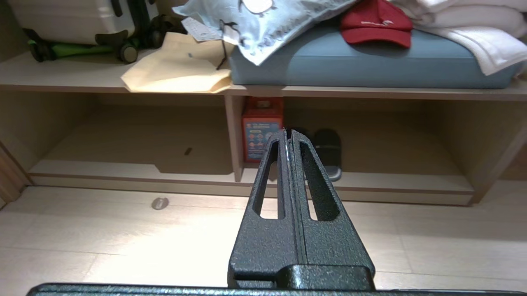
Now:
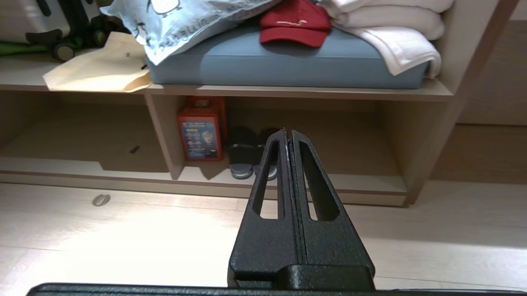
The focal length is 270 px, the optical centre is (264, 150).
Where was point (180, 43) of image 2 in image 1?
[276, 43]
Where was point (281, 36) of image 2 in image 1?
[375, 37]
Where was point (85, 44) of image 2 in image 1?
[142, 44]
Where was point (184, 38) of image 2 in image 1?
[279, 38]
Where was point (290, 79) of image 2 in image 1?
[377, 79]
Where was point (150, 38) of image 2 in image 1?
[244, 38]
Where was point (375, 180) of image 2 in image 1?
[438, 179]
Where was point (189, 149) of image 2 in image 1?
[250, 151]
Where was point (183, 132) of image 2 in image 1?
[246, 133]
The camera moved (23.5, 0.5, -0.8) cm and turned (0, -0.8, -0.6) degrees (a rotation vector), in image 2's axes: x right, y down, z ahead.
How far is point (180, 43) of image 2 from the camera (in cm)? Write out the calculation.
In image 1: (276, 43)
Lens distortion: small
Without the rotation = (276, 43) rotated by (0, 0.8, 0.6) degrees = (281, 43)
Parallax in x = 281 − 180 = 101 px
Pixels from centre = 281 − 264 = 17 px
Depth = (focal length × move right − pixels from centre × move ahead) ÷ parallax = (270 × 23.5 − 17 × (-0.8)) ÷ 101 = (6345 − (-13.6)) ÷ 101 = 6358.6 ÷ 101 = 63.0 cm
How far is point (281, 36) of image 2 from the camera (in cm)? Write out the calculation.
In image 1: (375, 37)
Lens distortion: small
Without the rotation = (375, 37) rotated by (0, 0.8, 0.6) degrees = (381, 38)
Parallax in x = 381 − 281 = 100 px
Pixels from centre = 381 − 264 = 117 px
Depth = (focal length × move right − pixels from centre × move ahead) ÷ parallax = (270 × 23.5 − 117 × (-0.8)) ÷ 100 = (6345 − (-93.6)) ÷ 100 = 6438.6 ÷ 100 = 64.4 cm
